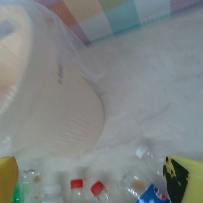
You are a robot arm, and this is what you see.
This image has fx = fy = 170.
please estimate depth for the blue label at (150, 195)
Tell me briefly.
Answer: The camera is 310 mm from the blue label at (150, 195).
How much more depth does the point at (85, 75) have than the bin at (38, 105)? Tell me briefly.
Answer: It's 97 mm deeper.
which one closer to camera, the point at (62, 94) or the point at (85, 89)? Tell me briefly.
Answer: The point at (62, 94) sits closer.
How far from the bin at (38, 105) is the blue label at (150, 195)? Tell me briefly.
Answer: Close to 259 mm.
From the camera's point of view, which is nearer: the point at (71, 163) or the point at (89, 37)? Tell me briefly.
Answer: The nearer one is the point at (71, 163).
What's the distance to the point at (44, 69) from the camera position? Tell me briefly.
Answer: Depth: 216 mm.
